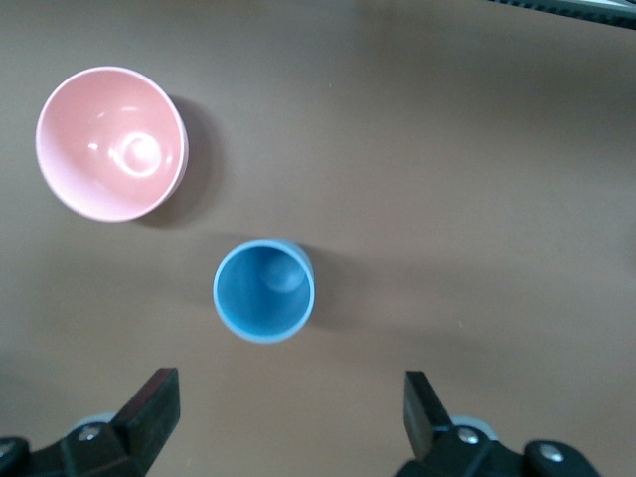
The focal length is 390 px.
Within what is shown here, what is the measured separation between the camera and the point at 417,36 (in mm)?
372

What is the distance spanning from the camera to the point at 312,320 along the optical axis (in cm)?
40.7

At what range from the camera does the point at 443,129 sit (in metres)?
0.38

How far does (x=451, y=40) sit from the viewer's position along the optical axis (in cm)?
37.1

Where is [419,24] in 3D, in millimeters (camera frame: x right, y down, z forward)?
(96, -210, 371)

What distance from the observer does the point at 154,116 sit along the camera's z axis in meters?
0.37

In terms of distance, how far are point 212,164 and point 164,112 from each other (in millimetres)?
65

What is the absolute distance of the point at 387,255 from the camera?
39.6 cm

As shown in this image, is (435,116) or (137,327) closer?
(435,116)

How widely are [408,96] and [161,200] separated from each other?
25.5cm

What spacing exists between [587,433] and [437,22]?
45.4 cm

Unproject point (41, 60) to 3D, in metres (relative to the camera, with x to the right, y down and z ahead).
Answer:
(-0.285, -0.183, 0.388)

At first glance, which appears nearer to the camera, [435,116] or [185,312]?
[435,116]

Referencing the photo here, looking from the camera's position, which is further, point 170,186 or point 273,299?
point 273,299

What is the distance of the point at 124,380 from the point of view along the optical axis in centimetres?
42.3

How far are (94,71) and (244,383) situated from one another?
13.21 inches

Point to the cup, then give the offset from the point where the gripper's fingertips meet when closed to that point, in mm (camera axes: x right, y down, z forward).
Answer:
(263, 290), offset (-47, -8, 229)

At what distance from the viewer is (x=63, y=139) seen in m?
0.35
